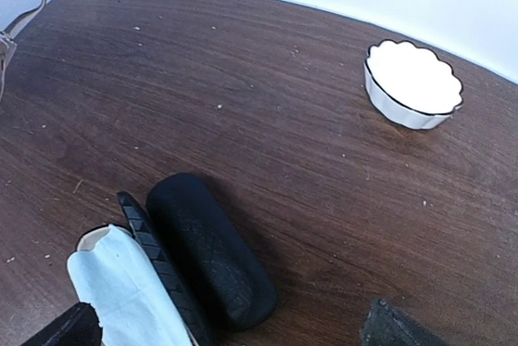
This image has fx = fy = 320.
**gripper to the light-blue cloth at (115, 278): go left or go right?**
Left.

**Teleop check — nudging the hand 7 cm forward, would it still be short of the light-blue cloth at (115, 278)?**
Yes.

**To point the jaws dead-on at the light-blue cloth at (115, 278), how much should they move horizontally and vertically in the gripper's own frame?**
Left: 10.2 cm, then down: 11.8 cm.

